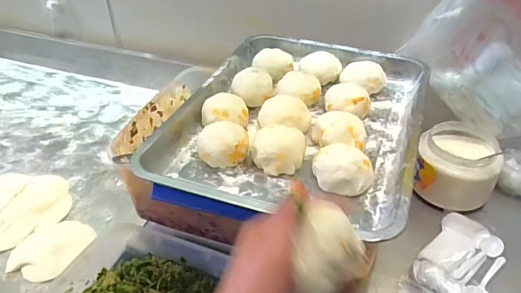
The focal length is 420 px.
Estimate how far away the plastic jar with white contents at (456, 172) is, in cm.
78.8
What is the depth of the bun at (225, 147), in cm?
56.6
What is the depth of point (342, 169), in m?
0.511
